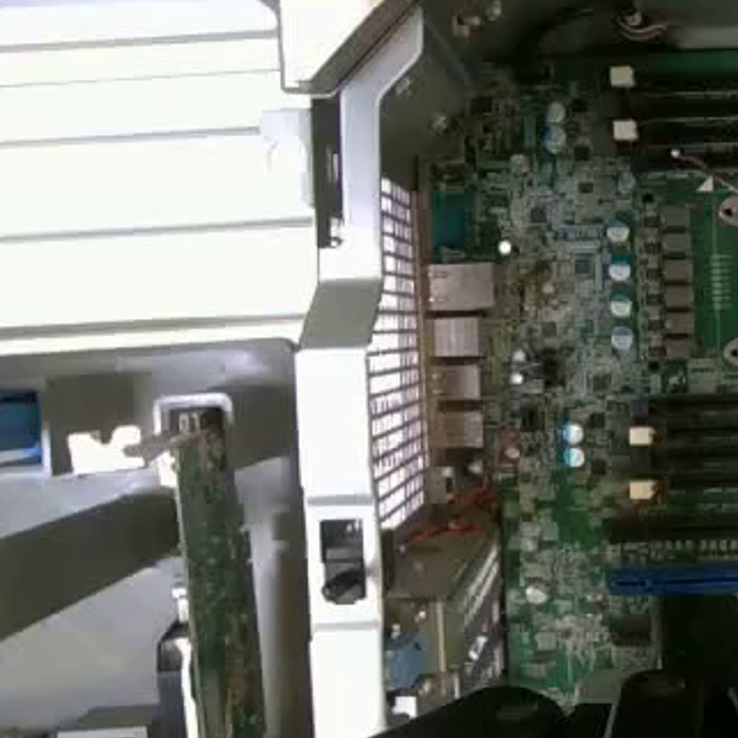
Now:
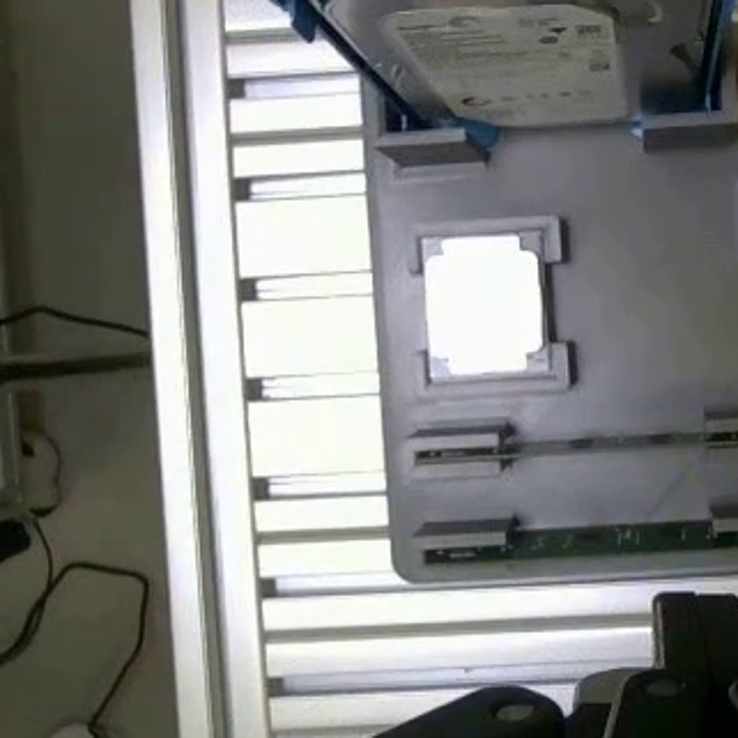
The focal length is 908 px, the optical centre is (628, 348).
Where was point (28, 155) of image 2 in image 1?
out of view
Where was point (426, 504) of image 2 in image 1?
out of view
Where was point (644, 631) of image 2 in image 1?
out of view
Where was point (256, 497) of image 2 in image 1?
out of view
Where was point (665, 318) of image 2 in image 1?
[54, 621]
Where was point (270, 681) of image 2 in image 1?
out of view
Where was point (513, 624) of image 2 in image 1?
out of view
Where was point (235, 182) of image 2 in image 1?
out of view
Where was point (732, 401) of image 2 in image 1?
[115, 696]
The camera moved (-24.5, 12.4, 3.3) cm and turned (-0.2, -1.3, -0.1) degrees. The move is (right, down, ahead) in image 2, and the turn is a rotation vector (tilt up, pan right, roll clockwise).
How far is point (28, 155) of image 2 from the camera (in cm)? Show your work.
Same point in image 1: out of view, so can't triangulate
Estimated depth ≈ 121.0 cm
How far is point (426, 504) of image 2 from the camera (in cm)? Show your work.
Same point in image 1: out of view, so can't triangulate
Estimated depth ≈ 35.0 cm
